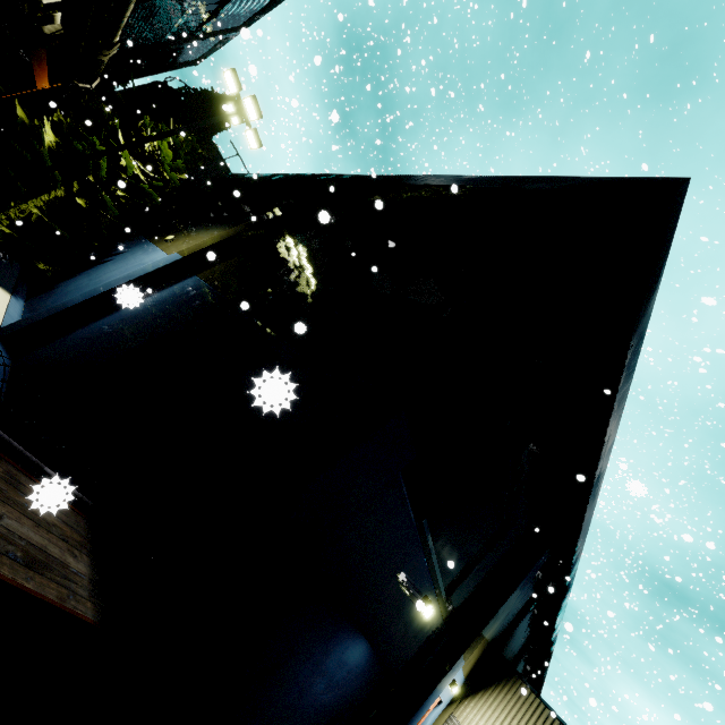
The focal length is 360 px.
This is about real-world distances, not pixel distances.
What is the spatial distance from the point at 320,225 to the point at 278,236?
1.49 meters

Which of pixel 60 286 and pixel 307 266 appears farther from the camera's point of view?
pixel 60 286

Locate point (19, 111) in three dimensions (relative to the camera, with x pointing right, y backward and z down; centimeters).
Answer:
(-1199, -1268, -878)

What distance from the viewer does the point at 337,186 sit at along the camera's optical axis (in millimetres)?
11531

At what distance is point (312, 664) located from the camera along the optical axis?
20.1 ft

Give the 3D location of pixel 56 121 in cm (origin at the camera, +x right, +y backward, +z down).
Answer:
(-1257, -1487, -987)

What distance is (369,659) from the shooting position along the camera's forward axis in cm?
757

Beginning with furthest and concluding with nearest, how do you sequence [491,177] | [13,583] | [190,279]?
[190,279], [491,177], [13,583]

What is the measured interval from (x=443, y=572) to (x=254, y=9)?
2429 centimetres

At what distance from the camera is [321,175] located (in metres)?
13.0

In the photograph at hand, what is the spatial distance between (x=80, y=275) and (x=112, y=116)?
20.9 feet

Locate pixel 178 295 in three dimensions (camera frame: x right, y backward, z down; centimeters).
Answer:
(-515, -1014, -189)

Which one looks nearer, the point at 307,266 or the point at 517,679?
the point at 307,266

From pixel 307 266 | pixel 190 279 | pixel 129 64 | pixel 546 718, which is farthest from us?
pixel 129 64

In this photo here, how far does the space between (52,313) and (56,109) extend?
10.2m

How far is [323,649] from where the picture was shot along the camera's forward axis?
618cm

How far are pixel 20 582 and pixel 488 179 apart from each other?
9065 mm

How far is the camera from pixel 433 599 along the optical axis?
852cm

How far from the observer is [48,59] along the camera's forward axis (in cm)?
1522

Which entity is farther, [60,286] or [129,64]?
[129,64]

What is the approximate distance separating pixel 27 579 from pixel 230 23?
24931 mm

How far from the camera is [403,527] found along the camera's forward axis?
20.6 ft

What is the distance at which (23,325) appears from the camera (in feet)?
31.7
